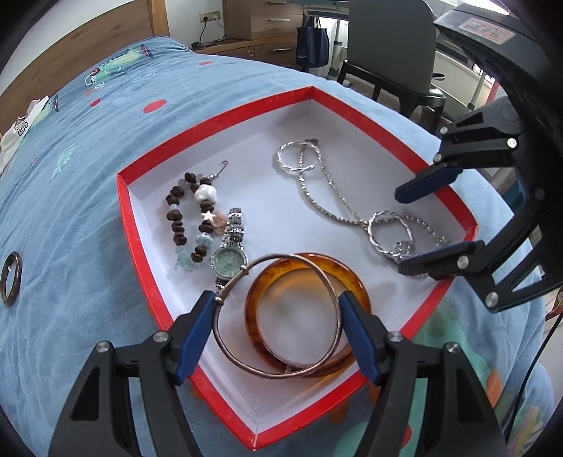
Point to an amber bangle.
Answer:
(352, 277)

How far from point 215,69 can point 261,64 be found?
116 mm

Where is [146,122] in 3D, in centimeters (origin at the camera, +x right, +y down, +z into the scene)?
(-19.1, -16.5, 23.7)

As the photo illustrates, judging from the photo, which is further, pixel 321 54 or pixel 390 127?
pixel 321 54

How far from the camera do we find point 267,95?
9.92 inches

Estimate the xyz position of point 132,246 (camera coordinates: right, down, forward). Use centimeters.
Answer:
(-8.5, 0.6, 10.5)

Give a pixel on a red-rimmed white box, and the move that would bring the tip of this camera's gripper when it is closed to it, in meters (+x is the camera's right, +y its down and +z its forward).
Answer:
(137, 225), offset (-0.099, -0.043, -0.001)

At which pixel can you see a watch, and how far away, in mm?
(229, 262), 133 mm

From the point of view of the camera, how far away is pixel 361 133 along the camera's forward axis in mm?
171

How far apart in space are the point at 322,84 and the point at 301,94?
0.574 feet

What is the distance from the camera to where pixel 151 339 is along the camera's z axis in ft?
0.221

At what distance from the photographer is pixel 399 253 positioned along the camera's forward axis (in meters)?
0.138

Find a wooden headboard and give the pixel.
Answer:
(88,38)

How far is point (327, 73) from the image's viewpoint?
53.42 inches

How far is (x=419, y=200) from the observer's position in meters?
0.152

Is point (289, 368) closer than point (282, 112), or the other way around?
point (289, 368)

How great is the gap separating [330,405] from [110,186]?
25.6 cm

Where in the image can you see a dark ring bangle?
(11, 277)

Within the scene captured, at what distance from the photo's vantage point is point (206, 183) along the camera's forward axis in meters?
0.162

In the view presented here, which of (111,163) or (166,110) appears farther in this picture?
(166,110)

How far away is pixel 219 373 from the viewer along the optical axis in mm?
100

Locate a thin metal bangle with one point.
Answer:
(225, 337)

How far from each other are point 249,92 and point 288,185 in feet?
0.642
